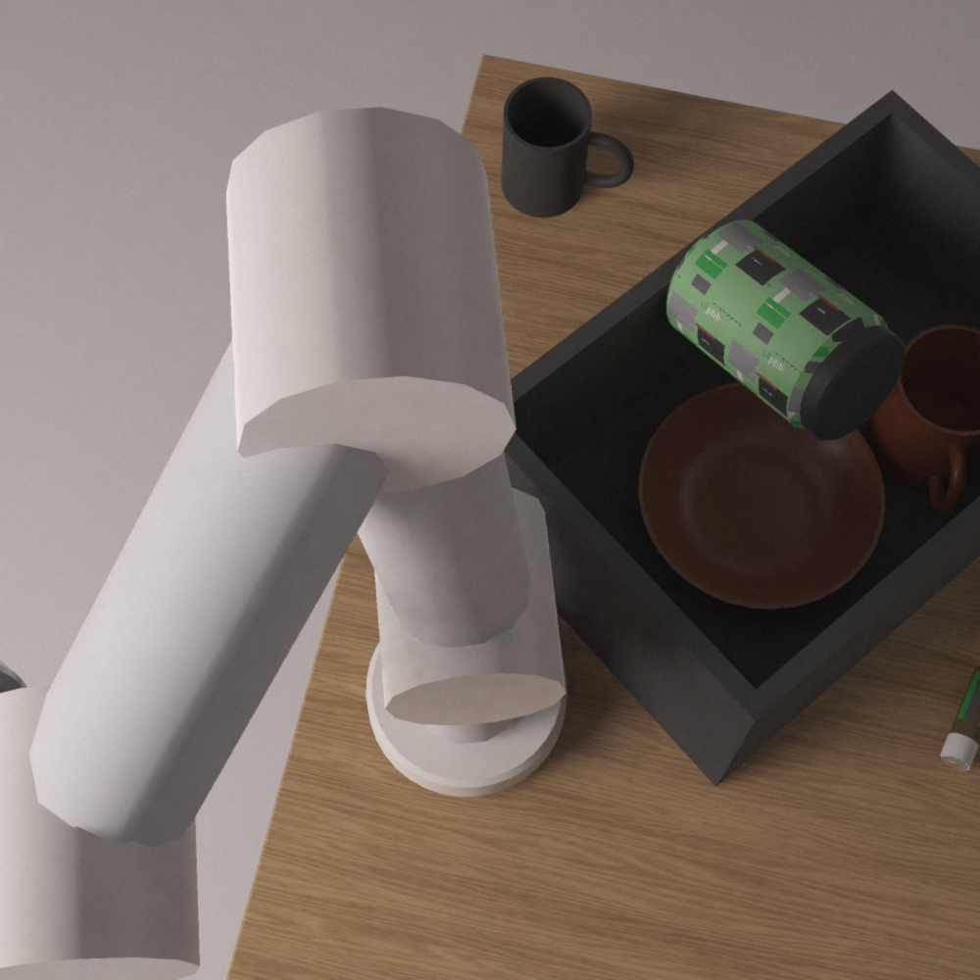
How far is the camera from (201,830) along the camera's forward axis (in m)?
1.89

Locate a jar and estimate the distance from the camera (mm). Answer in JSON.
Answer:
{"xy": [784, 329], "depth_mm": 1045}

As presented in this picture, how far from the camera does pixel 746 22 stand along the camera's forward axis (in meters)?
2.33

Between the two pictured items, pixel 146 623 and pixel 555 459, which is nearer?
pixel 146 623

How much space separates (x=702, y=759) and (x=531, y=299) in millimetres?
378

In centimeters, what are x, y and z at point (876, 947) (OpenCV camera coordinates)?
(25.2, 29.8, 111.0)

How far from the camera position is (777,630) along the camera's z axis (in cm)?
119.0

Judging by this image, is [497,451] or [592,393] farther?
[592,393]

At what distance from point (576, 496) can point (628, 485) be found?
0.127ft

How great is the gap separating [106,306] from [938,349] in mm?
1245

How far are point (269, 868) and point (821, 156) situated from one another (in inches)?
23.65

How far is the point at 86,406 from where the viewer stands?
6.864 feet

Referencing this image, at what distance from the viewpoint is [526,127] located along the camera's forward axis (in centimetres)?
131.2

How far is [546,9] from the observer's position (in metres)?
2.33

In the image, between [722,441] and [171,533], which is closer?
[171,533]

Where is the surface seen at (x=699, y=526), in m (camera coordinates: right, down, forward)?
(0.149, 0.026, 1.215)

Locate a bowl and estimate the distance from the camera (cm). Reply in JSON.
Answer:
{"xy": [759, 501], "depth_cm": 122.3}

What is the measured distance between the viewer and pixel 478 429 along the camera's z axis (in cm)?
63.2

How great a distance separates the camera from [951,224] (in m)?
1.19
